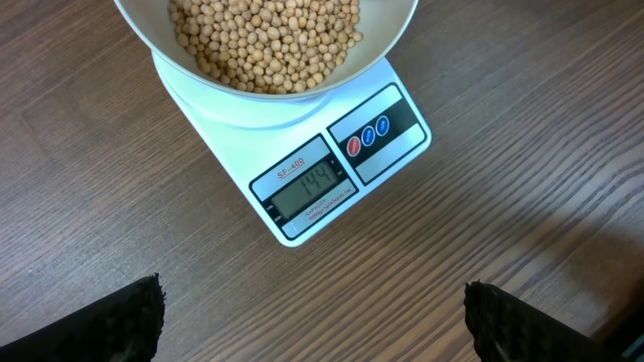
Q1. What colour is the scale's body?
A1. White

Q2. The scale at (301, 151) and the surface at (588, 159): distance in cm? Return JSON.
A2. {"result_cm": 27.6}

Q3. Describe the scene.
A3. A white digital scale sits on a brown wood-grain surface, with a bowl of small round beige beans or seeds on top of it. The scale's display reads 144. Two dark gripper fingers show at the bottom of the view.

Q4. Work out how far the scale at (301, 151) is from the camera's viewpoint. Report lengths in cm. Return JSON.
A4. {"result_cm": 24.7}

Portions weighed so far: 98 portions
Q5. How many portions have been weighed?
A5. 98 portions have been weighed so far.

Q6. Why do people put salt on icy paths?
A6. To melt the ice

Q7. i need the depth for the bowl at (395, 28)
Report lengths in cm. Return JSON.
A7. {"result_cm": 19.0}

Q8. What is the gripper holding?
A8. The gripper isn't holding anything.

